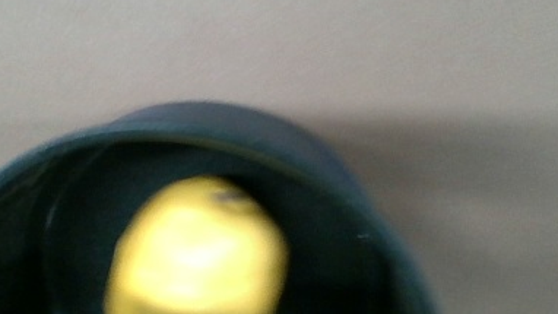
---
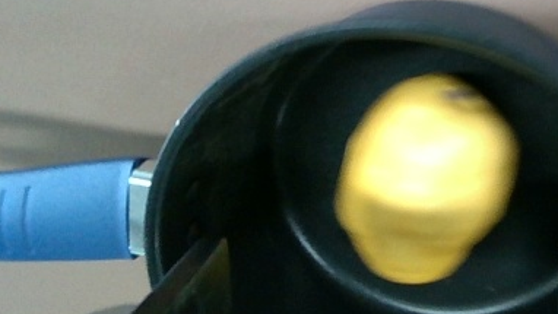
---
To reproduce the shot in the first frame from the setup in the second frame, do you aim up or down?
up

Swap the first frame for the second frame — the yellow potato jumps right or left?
right

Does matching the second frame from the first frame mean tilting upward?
no

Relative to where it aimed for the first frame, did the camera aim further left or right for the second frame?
left

